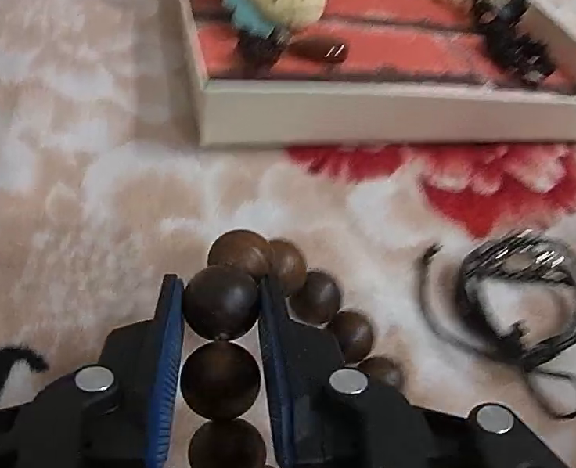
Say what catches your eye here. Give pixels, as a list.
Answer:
- black cord bracelet [526,299]
- brown wooden bead bracelet [225,381]

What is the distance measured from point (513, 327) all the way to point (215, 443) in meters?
0.14

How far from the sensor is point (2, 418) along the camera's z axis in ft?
0.22

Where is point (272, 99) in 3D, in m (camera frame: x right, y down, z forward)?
(-0.006, -0.059, 0.207)

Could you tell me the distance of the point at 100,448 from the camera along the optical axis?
0.07m

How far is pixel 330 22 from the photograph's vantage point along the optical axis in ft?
1.07

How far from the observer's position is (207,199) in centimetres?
20.9

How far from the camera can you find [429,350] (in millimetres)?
180

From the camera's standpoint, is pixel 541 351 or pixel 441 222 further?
pixel 441 222

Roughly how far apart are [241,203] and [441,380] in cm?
11.2

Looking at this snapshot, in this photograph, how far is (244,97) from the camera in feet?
0.67

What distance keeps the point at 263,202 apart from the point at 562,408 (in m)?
0.16

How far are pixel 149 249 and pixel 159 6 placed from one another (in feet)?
0.69

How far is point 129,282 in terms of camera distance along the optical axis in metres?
0.18

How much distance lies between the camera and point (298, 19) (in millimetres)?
289

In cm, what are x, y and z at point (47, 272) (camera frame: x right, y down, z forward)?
(-9.2, 1.7, 17.0)

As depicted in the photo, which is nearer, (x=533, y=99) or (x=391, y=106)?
(x=391, y=106)

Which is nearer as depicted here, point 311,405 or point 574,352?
point 311,405
